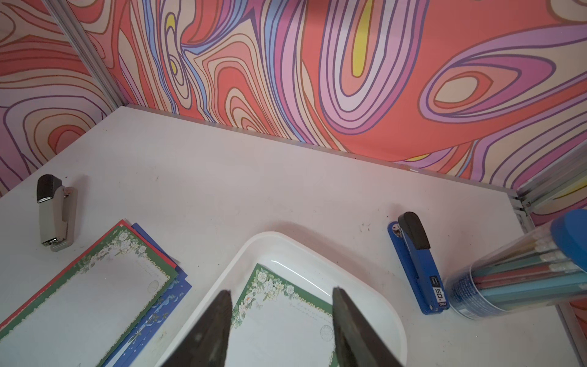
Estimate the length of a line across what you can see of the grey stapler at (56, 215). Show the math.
True span ≈ 14.7 cm
Edge pixels: (53, 175), (60, 249)
Span in the image = √((60 − 53)² + (249 − 175)²) = 74 px
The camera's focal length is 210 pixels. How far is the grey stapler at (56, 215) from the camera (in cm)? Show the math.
Depth = focal length × true span ÷ span in the image = 210 × 14.7 ÷ 74 = 41.7 cm
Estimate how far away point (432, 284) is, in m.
0.333
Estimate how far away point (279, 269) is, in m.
0.374
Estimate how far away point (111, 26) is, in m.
0.527
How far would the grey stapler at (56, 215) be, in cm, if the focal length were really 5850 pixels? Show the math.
Depth = focal length × true span ÷ span in the image = 5850 × 14.7 ÷ 74 = 1162.1 cm
